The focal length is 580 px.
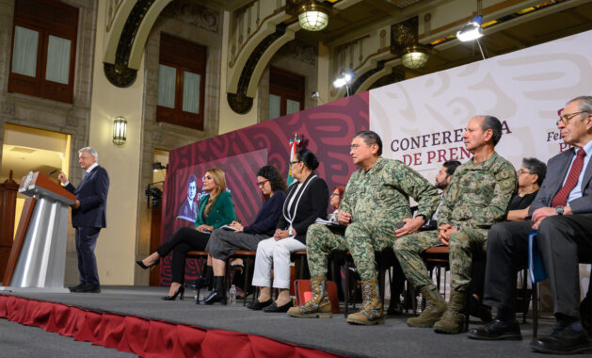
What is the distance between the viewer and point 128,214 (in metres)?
9.60

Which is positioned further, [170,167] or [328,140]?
[170,167]

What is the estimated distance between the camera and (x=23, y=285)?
15.5 ft

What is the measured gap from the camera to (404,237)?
277 cm

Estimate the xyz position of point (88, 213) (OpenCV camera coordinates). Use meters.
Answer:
(-1.83, 0.30, 5.11)

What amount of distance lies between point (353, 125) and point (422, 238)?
132 inches

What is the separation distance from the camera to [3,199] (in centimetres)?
913

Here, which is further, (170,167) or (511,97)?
(170,167)

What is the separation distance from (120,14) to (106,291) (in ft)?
16.8

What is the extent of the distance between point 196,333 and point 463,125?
3.34m

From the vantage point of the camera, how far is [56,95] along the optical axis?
29.6 feet

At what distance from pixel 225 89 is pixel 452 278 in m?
8.90

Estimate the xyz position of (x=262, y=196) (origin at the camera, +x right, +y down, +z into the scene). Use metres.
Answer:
(-0.43, 0.22, 7.38)

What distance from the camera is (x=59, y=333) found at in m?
3.39

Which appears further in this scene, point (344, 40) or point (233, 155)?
point (344, 40)

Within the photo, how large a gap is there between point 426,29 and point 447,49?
114cm

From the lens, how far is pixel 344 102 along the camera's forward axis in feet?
20.4

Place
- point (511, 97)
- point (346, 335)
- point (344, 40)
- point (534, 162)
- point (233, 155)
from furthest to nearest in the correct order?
point (344, 40), point (233, 155), point (511, 97), point (534, 162), point (346, 335)

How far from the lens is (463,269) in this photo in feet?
8.05

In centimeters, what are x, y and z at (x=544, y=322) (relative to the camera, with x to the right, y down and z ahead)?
(141, 82, 329)

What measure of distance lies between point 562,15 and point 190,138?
6895 millimetres

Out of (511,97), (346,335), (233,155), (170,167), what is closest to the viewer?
(346,335)

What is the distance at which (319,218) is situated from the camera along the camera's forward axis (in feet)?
12.0
